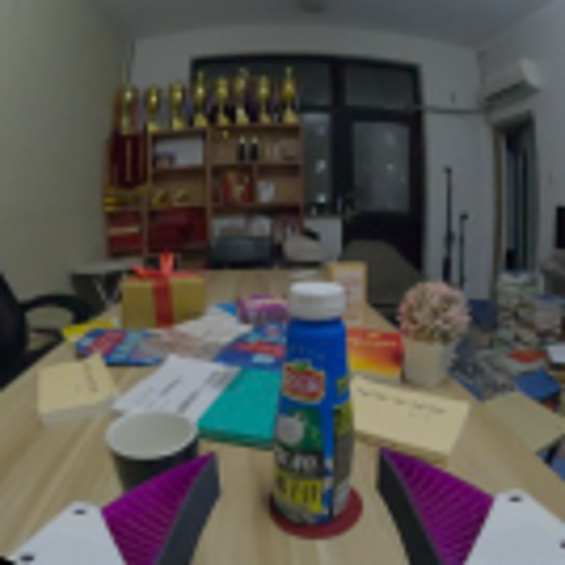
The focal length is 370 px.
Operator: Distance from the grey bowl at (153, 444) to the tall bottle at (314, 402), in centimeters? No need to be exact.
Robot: roughly 16 cm
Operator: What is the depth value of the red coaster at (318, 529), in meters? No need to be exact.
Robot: Maybe 0.27 m.
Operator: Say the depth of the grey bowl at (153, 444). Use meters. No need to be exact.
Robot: It's roughly 0.30 m from the lens.
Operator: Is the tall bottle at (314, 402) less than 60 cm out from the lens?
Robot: Yes.
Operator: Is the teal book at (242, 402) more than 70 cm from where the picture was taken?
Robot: No.
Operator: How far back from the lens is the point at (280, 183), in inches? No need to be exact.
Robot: Around 132 in.
